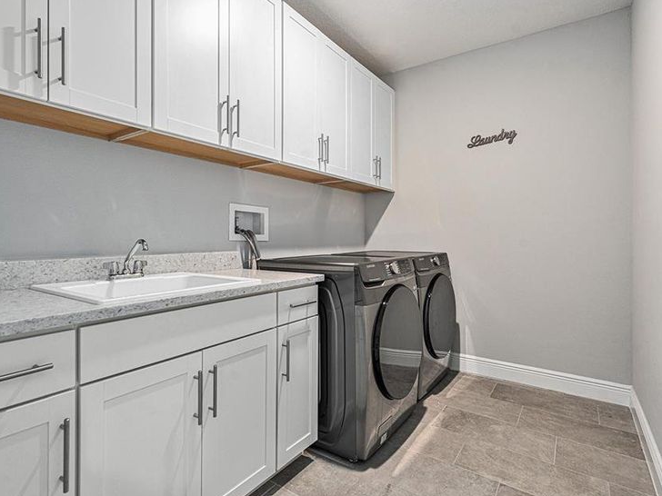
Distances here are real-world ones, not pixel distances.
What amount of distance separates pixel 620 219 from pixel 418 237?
138cm

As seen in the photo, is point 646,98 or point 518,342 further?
point 518,342

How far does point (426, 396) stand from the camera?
2.67m

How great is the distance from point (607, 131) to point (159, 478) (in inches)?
123

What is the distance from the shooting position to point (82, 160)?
5.28 ft

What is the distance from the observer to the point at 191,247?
81.6 inches

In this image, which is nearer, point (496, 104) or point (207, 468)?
point (207, 468)

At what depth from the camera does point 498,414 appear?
2425 millimetres

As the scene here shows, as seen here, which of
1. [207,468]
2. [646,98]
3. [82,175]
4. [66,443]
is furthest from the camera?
[646,98]

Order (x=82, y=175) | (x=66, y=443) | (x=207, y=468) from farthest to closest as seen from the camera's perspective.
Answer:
1. (x=82, y=175)
2. (x=207, y=468)
3. (x=66, y=443)

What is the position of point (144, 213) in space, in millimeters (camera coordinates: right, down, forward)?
(-900, -165, 1845)

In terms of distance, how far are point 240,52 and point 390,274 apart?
53.0 inches

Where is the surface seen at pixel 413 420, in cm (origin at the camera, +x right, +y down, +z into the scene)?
(48, 102, 234)

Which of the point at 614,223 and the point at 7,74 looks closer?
the point at 7,74

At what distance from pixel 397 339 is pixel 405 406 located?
0.43 metres

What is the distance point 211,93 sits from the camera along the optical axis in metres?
1.73

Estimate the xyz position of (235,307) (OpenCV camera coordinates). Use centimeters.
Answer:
(-36, 22, 145)

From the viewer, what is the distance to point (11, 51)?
3.71 ft

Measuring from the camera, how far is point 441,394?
2723mm

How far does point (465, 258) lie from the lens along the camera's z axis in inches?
124

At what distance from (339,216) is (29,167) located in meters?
2.24

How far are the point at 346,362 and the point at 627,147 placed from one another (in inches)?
90.0

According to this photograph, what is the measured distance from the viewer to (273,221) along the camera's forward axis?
8.60 ft
